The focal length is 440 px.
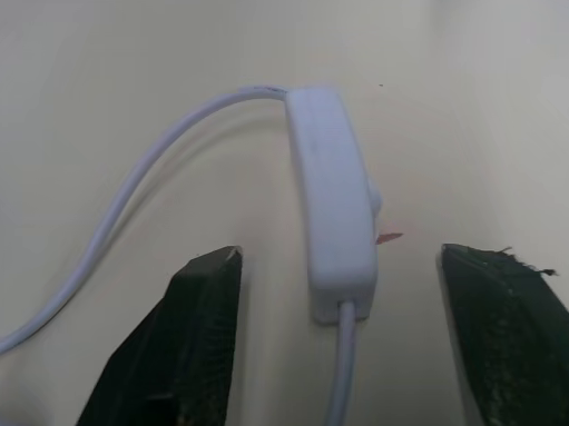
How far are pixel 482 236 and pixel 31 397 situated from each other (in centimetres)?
11.7

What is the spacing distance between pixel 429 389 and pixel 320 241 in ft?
0.127

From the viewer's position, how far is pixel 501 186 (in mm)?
115

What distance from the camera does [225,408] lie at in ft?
0.294

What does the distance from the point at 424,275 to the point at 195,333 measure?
0.193 feet

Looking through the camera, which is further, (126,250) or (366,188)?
(126,250)

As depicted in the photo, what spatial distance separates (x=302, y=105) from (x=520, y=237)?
63mm

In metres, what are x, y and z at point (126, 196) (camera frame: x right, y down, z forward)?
(-0.048, -0.005, 0.136)

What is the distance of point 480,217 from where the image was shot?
111 mm

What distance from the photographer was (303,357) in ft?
0.326

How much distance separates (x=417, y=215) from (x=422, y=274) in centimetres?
1.8

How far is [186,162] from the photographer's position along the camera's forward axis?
0.140 metres

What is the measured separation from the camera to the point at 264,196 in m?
0.128

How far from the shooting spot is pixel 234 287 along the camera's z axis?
0.104 meters

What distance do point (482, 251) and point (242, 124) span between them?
84 mm

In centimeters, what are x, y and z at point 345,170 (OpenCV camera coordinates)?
(1.3, -0.9, 9.3)

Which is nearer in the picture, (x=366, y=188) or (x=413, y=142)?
(x=366, y=188)

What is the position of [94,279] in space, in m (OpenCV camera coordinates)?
(-0.053, 0.019, 0.125)

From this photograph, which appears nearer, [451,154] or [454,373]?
[454,373]

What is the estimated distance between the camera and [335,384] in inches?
3.67

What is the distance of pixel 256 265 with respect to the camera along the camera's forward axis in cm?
11.7
